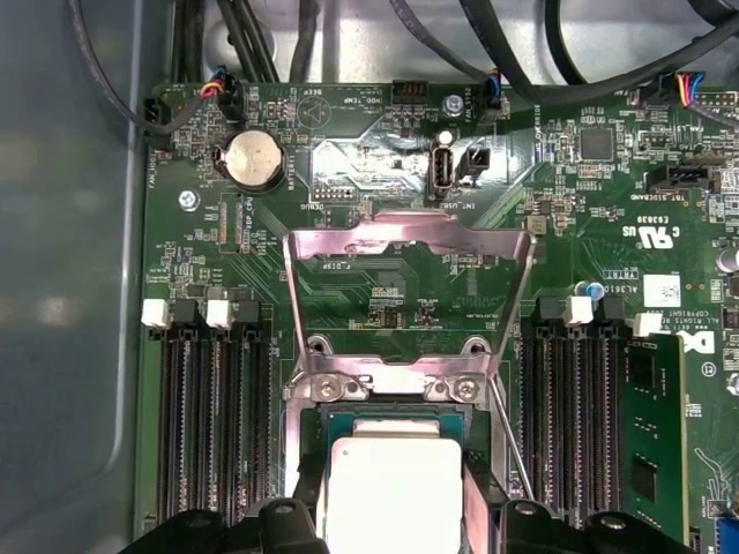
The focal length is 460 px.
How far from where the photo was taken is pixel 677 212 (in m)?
0.163

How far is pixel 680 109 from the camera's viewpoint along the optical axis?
165 millimetres

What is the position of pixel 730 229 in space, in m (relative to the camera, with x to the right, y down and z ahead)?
(0.130, -0.019, 0.162)

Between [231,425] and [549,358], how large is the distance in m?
0.111

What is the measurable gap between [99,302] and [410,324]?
0.101 m

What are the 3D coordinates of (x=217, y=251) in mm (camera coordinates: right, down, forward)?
(-53, -11, 163)

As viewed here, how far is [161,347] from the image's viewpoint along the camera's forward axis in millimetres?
158

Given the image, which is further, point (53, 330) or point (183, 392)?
point (183, 392)

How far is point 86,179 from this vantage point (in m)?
0.134

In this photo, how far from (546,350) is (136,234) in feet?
0.486

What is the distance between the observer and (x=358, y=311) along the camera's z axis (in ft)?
0.529

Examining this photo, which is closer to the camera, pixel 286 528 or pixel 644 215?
pixel 286 528

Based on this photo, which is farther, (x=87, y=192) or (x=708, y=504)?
(x=708, y=504)

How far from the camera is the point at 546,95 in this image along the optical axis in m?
0.152

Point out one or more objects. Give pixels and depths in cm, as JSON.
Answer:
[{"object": "memory stick", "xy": [652, 443], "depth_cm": 13.7}]

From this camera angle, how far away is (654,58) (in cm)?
18.0

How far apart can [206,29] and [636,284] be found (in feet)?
0.634

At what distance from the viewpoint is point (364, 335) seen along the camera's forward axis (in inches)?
6.32
